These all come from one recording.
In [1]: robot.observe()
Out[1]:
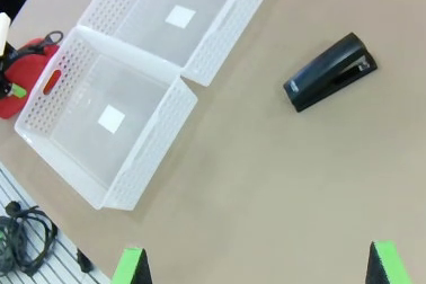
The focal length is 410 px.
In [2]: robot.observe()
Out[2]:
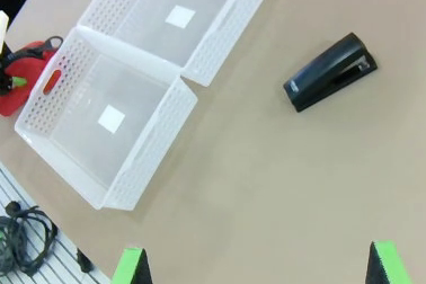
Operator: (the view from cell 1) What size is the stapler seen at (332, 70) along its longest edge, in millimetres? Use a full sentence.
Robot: In real life, the stapler seen at (332, 70) is about 111 millimetres long.
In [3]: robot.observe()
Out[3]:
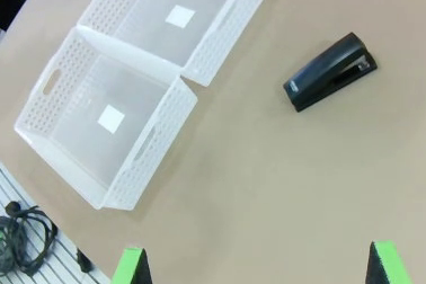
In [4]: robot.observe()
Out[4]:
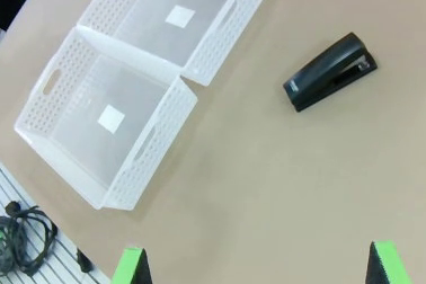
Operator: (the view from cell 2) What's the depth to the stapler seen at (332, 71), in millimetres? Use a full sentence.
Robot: The distance between the lens and the stapler seen at (332, 71) is 479 millimetres.
